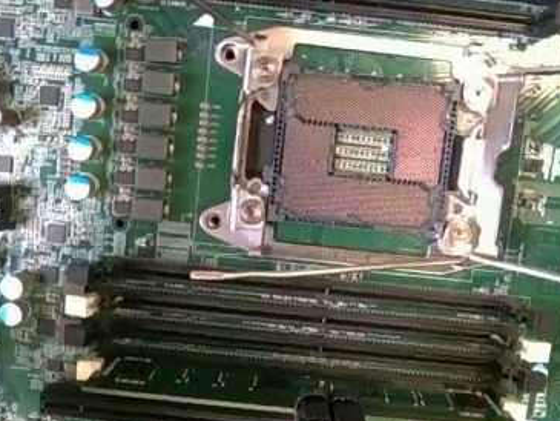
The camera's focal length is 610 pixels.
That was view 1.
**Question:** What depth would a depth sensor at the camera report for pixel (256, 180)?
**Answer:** Roughly 0.201 m.

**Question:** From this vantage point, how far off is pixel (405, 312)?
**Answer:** 0.207 m, roughly.

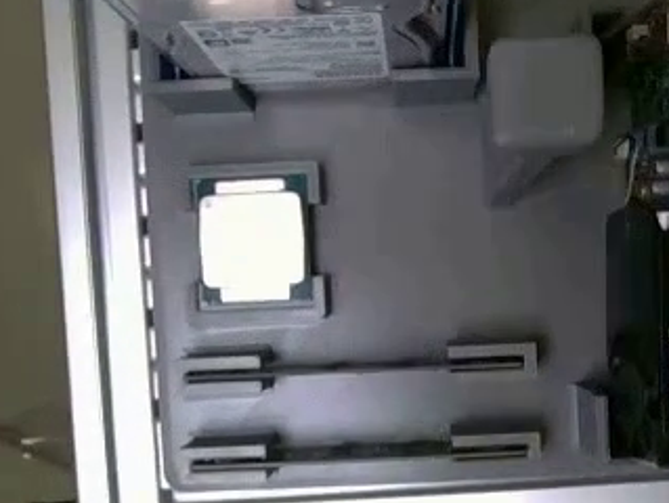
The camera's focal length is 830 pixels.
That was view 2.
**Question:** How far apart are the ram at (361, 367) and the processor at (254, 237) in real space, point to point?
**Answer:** 0.069 m

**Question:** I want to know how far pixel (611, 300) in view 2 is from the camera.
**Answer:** Around 0.309 m.

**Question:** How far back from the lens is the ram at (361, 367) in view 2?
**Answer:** 0.342 m, roughly.

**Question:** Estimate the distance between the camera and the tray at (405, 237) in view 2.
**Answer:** Close to 0.347 m.

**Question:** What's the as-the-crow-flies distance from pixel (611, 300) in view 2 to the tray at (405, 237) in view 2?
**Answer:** Somewhere around 0.089 m.

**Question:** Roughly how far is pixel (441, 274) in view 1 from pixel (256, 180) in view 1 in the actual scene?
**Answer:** It comes to 0.070 m.

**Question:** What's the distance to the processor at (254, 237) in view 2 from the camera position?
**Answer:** Roughly 0.341 m.

